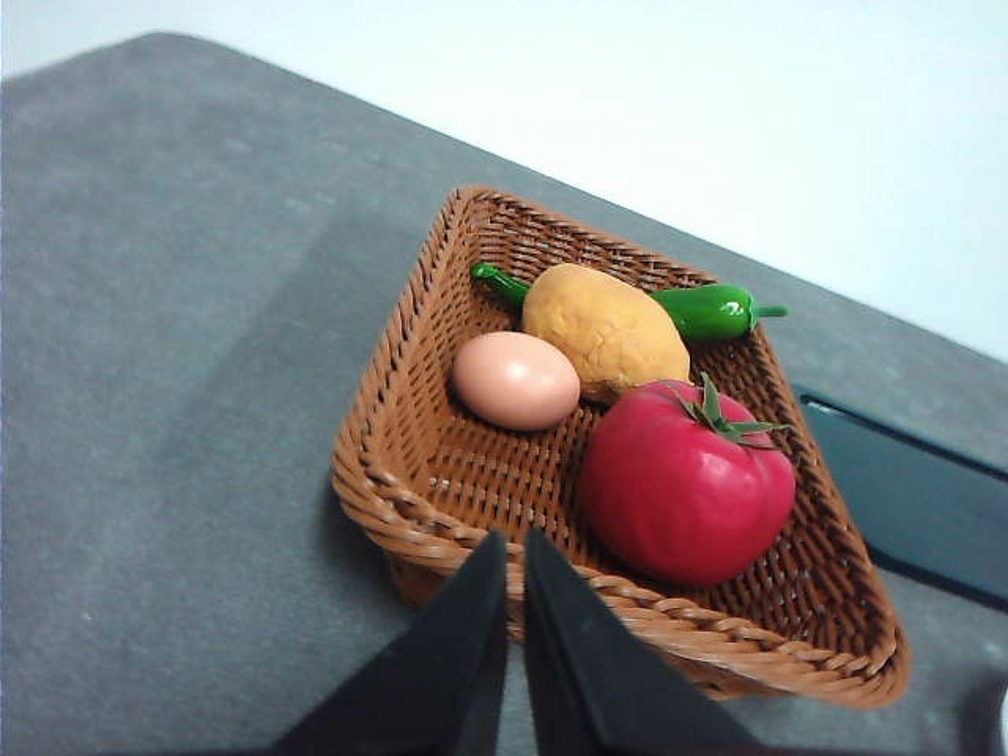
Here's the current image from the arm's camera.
Q1. Let's figure out how wide the tomato seen at (x=684, y=481) is. Give it in millimetres.
A1. ~77 millimeters

Q2. Depth-wise, the tomato seen at (x=684, y=481) or the basket seen at (x=429, y=476): which comes first?
A2. The tomato

